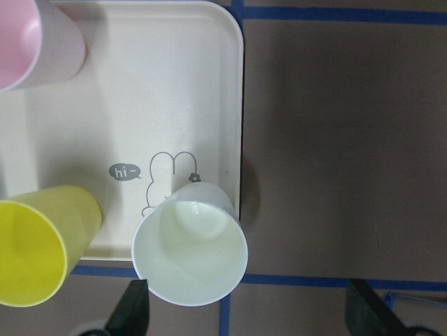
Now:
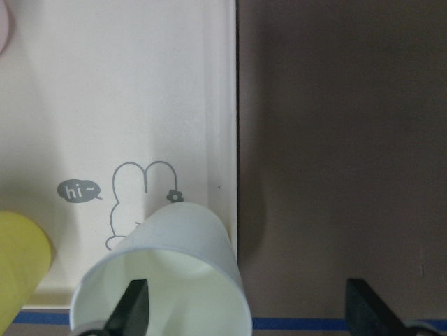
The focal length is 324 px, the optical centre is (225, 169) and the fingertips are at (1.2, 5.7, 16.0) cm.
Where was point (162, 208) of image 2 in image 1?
[184, 186]
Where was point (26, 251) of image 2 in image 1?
[91, 213]
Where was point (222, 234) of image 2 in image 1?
[229, 205]
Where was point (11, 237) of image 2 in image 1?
[82, 202]
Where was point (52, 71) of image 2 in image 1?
[111, 86]
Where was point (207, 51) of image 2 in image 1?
[222, 77]
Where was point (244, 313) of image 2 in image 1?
[244, 252]
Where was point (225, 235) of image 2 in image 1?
[231, 206]
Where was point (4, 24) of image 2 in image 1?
[81, 52]
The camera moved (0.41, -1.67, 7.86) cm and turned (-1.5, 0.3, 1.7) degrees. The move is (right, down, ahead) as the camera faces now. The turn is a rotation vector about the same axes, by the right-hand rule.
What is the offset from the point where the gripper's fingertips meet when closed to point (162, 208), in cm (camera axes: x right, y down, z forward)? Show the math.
In image 1: (184, 186)
Lens distortion: small
Corrected for the turn = (184, 186) rotated by (1.5, -0.3, -1.7) degrees = (183, 179)
Parallax in y = 179 - 208 = -29 px
Pixels from centre = 179 - 169 = 10 px
Depth = (focal length * move down - pixels from centre * move ahead) / parallax = (324 * (-1.67) - 10 * 7.86) / (-29) = (-541.08 - 78.6) / (-29) = -619.68 / (-29) = 21.4 cm
Right of the camera = (x - centre x) * depth / focal length = (162 - 225) * 21.4 / 324 = -4.2 cm
Down from the camera = (y - centre y) * depth / focal length = (208 - 169) * 21.4 / 324 = 2.6 cm
Offset = (right, down, depth) - fingertips = (-4.2, 2.6, 21.4) - (1.2, 5.7, 16.0) = (-5.4, -3.1, 5.4) cm
Would the fingertips close on that exact spot? no
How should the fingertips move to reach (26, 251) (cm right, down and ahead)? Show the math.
In image 1: (91, 213)
Lens distortion: small
Corrected for the turn = (91, 213) rotated by (1.5, -0.3, -1.7) degrees = (91, 208)
Parallax in x = 91 - 26 = 65 px
Pixels from centre = 91 - 225 = -134 px
Depth = (focal length * move right - pixels from centre * move ahead) / parallax = (324 * 0.41 - (-134) * 7.86) / 65 = (132.84 - (-1053.24)) / 65 = 1186.08 / 65 = 18.2 cm
Right of the camera = (x - centre x) * depth / focal length = (26 - 225) * 18.2 / 324 = -11.2 cm
Down from the camera = (y - centre y) * depth / focal length = (251 - 169) * 18.2 / 324 = 4.6 cm
Offset = (right, down, depth) - fingertips = (-11.2, 4.6, 18.2) - (1.2, 5.7, 16.0) = (-12.4, -1.1, 2.2) cm
Would the fingertips close on that exact spot? no
